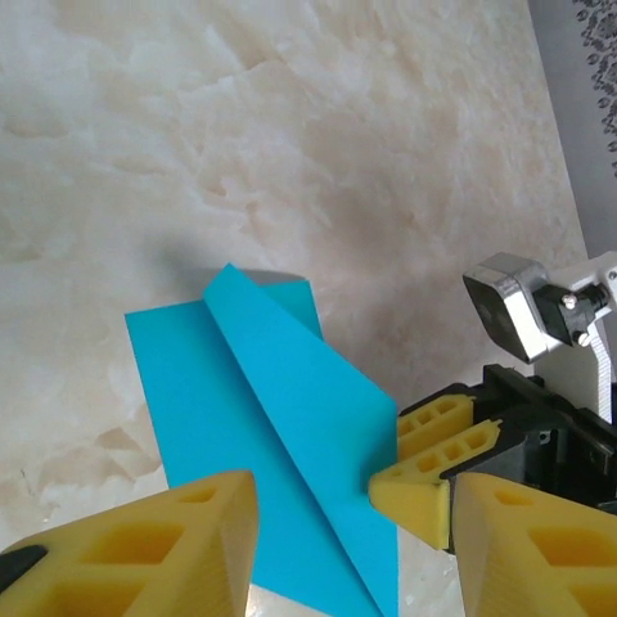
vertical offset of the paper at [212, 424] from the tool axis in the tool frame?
6.0 centimeters down
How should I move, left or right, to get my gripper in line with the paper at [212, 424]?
Left
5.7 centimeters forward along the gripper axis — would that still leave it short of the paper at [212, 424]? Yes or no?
Yes
